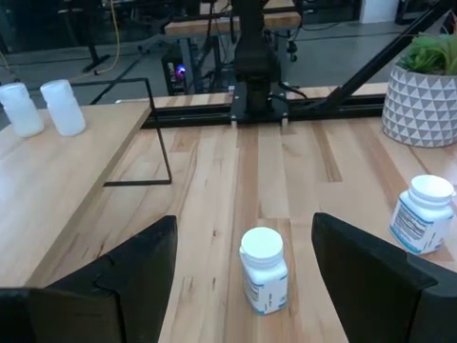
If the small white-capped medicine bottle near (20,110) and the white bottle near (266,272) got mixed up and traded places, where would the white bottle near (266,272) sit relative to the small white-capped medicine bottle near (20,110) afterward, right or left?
left
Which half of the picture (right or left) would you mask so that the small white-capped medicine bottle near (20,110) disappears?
left
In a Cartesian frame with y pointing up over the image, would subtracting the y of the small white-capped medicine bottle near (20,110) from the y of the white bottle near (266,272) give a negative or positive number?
negative
